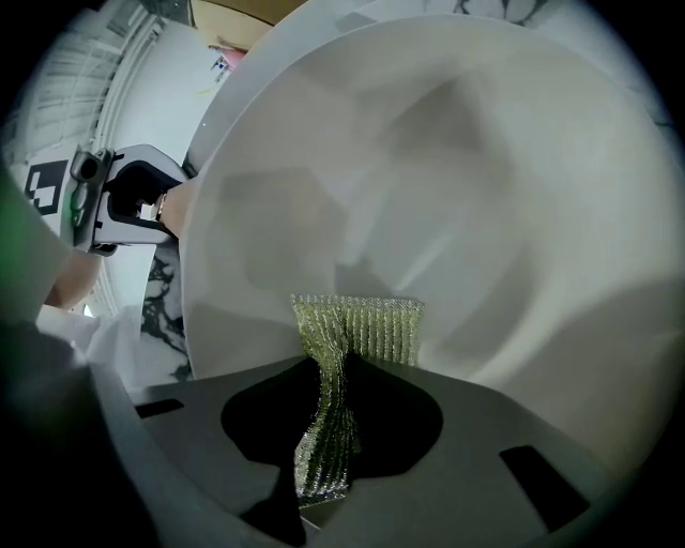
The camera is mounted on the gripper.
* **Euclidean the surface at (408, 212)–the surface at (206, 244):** 14.6 cm
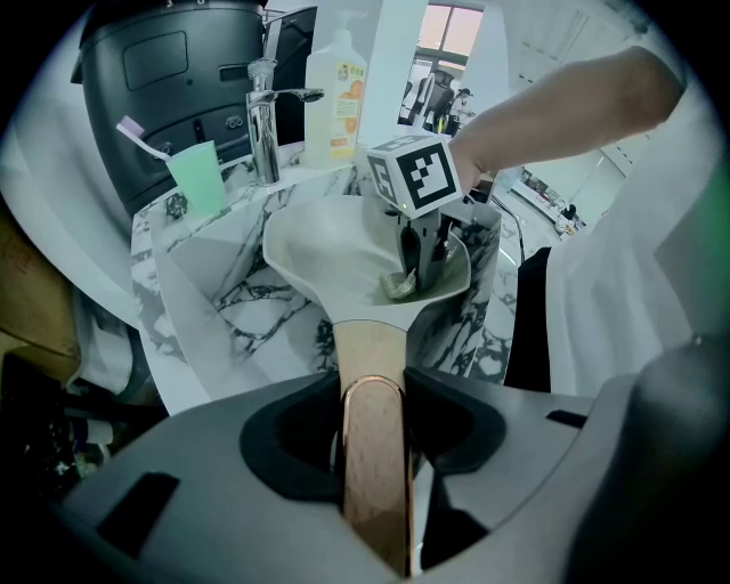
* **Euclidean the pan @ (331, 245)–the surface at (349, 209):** 9.2 cm
